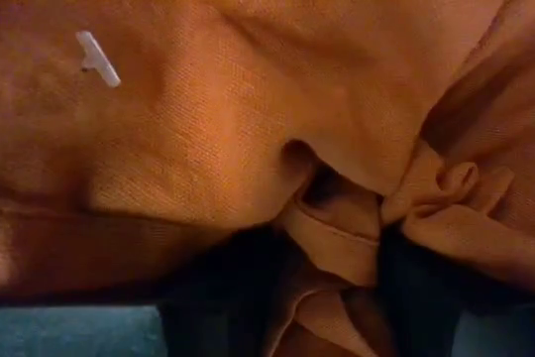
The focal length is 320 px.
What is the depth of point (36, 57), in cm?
6.8
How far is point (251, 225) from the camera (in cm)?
7.8
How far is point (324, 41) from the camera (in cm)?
7.5
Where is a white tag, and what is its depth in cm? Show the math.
Location: (97, 62)
Endpoints: (76, 32), (110, 86)
Size in pixels = sqrt((110 - 76)^2 + (86 - 32)^2) = 64 px
Physical size: about 1.4 cm
Distance from the camera = focal length * physical size / size in pixels = 320 * 1.4 / 64 = 7.0 cm
